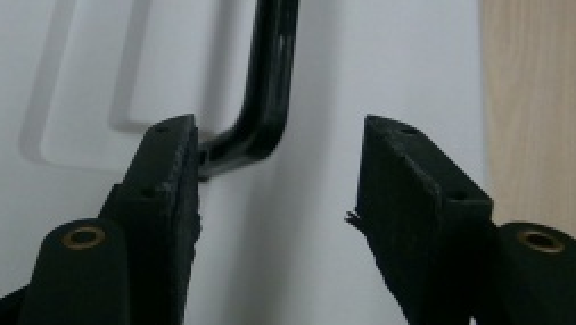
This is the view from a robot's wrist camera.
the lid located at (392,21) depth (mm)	169
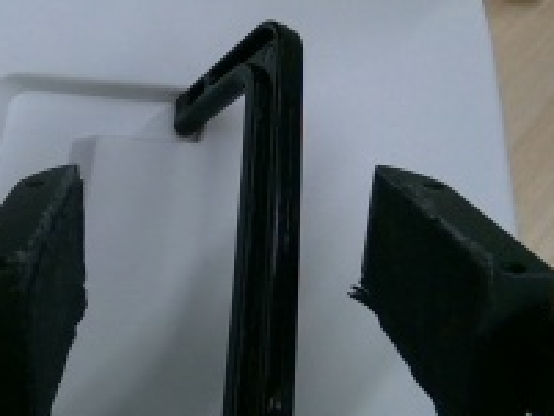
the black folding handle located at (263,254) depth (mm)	107
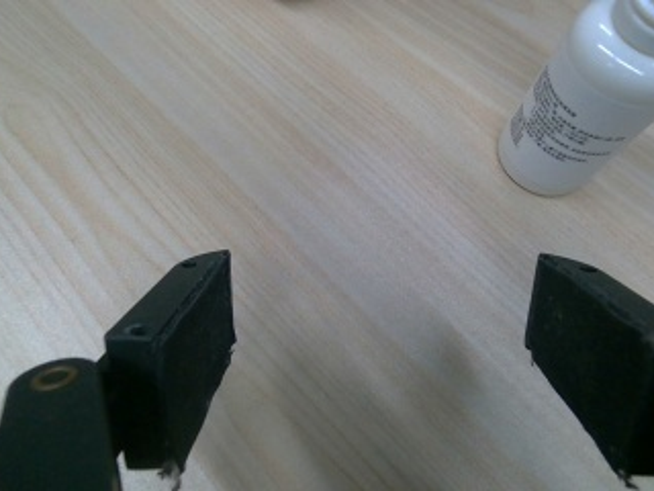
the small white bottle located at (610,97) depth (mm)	101
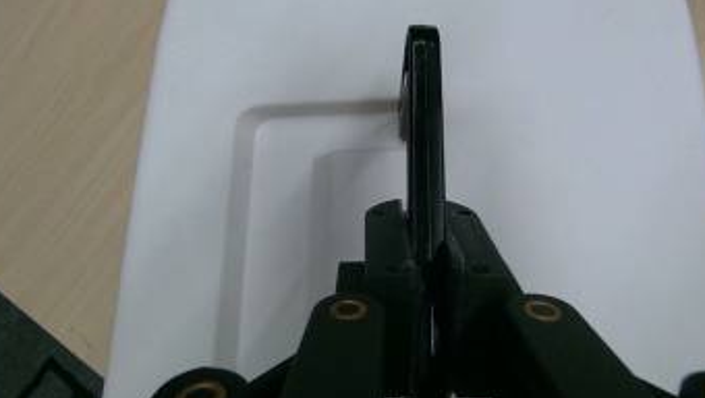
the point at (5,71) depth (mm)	374
